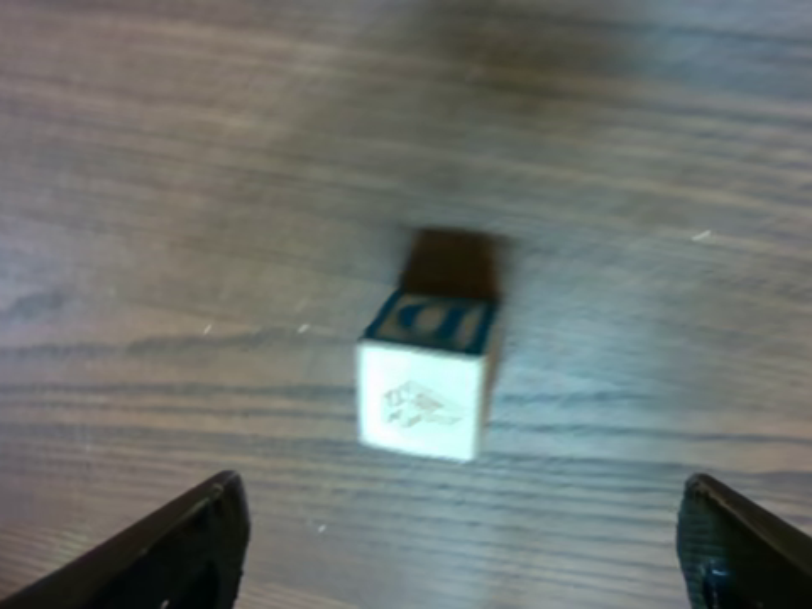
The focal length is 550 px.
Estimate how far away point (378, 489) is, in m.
0.186
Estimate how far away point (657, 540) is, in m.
0.173
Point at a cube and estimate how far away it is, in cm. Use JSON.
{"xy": [425, 344], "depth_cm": 12.8}
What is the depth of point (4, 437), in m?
0.211
